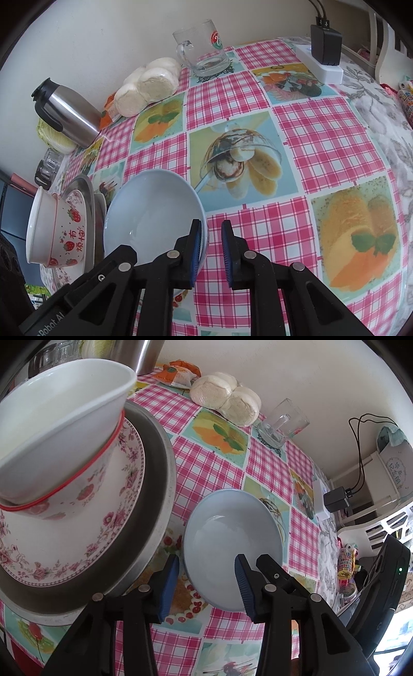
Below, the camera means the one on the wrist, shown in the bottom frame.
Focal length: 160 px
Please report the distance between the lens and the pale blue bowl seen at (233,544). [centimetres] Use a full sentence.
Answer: In camera coordinates, the pale blue bowl seen at (233,544) has a depth of 17.3 cm.
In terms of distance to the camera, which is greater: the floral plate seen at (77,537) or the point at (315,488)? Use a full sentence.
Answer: Between the floral plate seen at (77,537) and the point at (315,488), the greater distance from the camera belongs to the point at (315,488).
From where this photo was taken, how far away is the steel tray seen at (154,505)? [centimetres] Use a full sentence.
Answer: The range from the camera to the steel tray seen at (154,505) is 11.0 cm.
